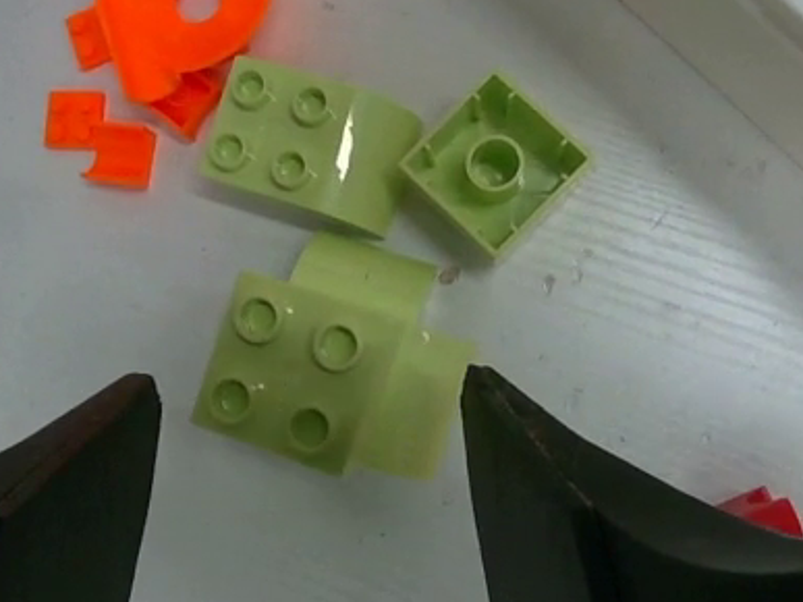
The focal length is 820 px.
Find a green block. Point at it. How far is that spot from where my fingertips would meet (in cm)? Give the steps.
Where the fingertips would meet: at (309, 388), depth ≈ 14.9 cm
Green block: at (496, 162), depth ≈ 19.0 cm
Ahead = object depth − fingertip depth = 19.0 − 14.9 = 4.1 cm
Right of the fingertips ≈ 4.2 cm
Down from the fingertips ≈ -4.7 cm
Distance = √(ahead² + right² + down²) = √(4.1² + 4.2² + (-4.7)²) = 7.5 cm
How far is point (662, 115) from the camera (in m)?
0.201
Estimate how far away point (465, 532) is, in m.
0.202
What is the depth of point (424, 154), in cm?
19.0
